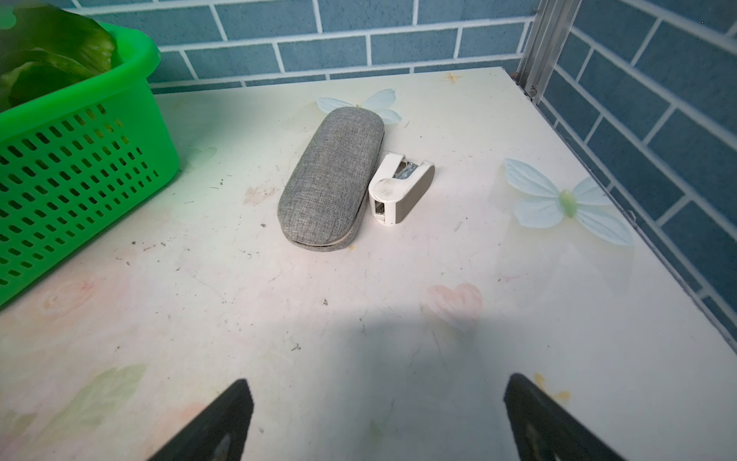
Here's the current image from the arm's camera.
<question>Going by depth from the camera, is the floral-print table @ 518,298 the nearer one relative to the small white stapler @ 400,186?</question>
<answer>Yes</answer>
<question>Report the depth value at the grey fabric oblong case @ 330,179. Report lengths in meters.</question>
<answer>0.199 meters</answer>
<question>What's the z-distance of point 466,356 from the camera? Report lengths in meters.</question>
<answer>0.156 meters</answer>
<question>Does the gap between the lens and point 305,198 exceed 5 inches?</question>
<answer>Yes</answer>
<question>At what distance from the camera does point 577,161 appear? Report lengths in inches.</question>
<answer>10.0 inches</answer>
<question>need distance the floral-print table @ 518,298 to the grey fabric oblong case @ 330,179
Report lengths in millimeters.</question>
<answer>155 millimeters</answer>
